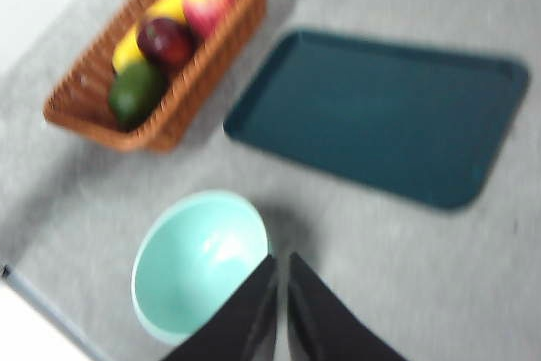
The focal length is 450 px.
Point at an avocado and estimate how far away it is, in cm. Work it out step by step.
Location: (137, 91)
Edges: (115, 113), (158, 70)
Size in the image = sqrt((158 - 115)**2 + (113 - 70)**2) = 61 px
True size ~ 6.8 cm
Depth = focal length * true size / size in the image = 450 * 6.8 / 61 = 50.2 cm
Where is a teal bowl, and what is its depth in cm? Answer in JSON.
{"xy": [206, 242], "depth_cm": 40.7}
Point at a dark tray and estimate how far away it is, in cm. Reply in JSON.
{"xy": [406, 121], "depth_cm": 40.8}
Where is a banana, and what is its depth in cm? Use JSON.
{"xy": [168, 6], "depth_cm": 56.0}
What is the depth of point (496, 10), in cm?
43.7
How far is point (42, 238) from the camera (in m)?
0.511
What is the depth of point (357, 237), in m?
0.373
